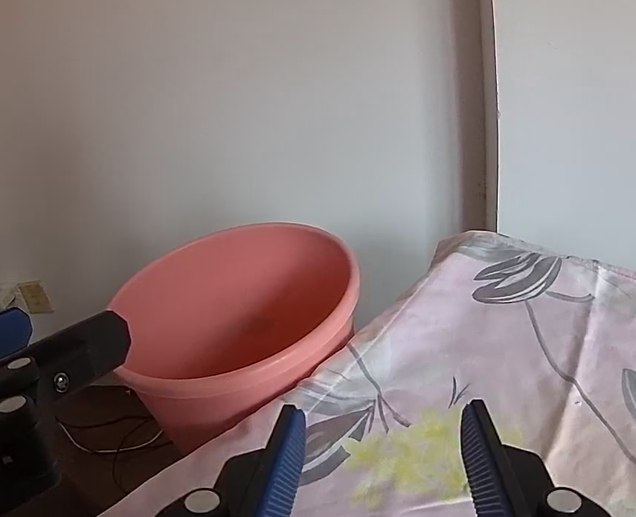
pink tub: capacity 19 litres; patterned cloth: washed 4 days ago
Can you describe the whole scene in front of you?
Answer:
A surface covered with a pale pink cloth, printed with grey leaves and a yellow patch, is in front of my gripper. Beyond its edge on the left is an empty-looking pink tub, with some cables on the dark floor beneath it. Behind them is a plain, pale wall.
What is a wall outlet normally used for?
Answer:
Supplying electrical power
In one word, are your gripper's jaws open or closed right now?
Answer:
Open
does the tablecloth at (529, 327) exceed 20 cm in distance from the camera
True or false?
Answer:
true
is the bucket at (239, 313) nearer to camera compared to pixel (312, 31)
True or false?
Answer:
true
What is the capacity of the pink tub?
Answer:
19 litres
